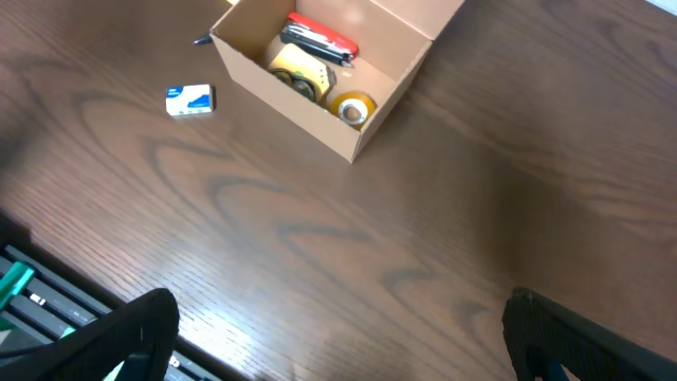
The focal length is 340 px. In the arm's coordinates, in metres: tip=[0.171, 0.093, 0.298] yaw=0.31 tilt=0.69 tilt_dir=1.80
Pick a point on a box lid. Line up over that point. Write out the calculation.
Box lid: pixel (426, 15)
Going straight down, the gripper lands at: (319, 287)
Error right in the picture ≈ 0.110 m
Error up in the picture ≈ 0.283 m
Picture right, in the arm's axes = (cos(yaw), sin(yaw)) = (cos(0.31), sin(0.31)) = (0.952, 0.305)
Picture up, in the arm's axes = (-sin(yaw), cos(yaw)) = (-0.305, 0.952)
Move = error right × picture right + error up × picture up = 0.110 × (0.952, 0.305) + 0.283 × (-0.305, 0.952) = (0.018, 0.303) m
New position = tip + move = (0.171, 0.093) + (0.018, 0.303) = (0.189, 0.396) m
Length of the move = √(0.018² + 0.303²) = 0.304 m
Already lined up (within 0.02 m)? 0.304 ≥ 0.02, so no
